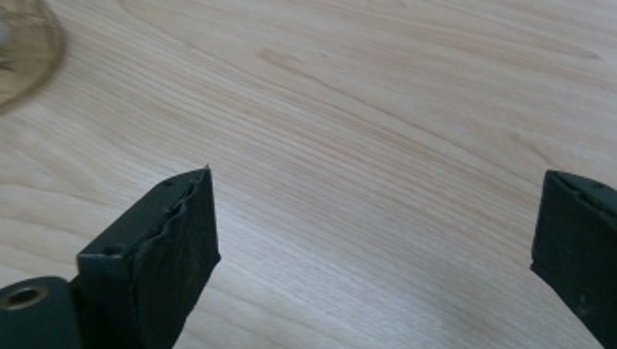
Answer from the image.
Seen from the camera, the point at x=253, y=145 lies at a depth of 170 mm.
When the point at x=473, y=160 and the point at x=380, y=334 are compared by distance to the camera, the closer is the point at x=380, y=334.
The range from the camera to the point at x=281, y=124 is 173 mm.
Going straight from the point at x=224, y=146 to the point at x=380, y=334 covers 93 mm.
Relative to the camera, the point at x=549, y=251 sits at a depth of 88 mm.
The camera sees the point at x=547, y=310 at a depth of 127 mm.
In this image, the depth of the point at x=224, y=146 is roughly 171 mm.
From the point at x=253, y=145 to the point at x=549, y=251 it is 115 mm.
